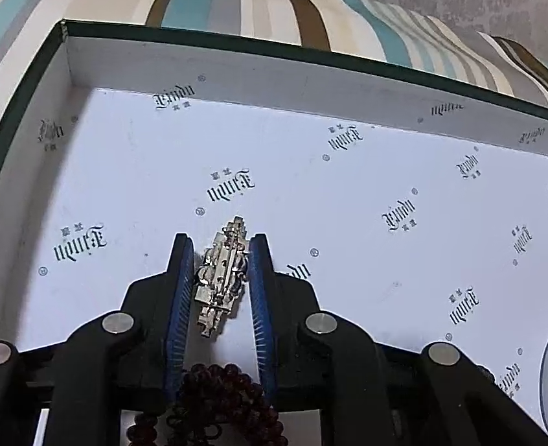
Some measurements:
Tell me the distance from the viewpoint to the surface at (63, 323).
about 0.112 m
When you look at this picture and think about how far things are from the camera, which would you say is nearer, the surface at (74, 65) or the surface at (209, 395)?
the surface at (209, 395)
Work out how far the surface at (209, 395) is from the surface at (234, 5).
about 0.203 m
Which of the surface at (234, 5) and the surface at (276, 203) is the camera farther from?
the surface at (234, 5)
Depth estimate for the surface at (423, 62), please.
about 0.212 m
Distance of the surface at (103, 424) from the lens?
about 0.052 m
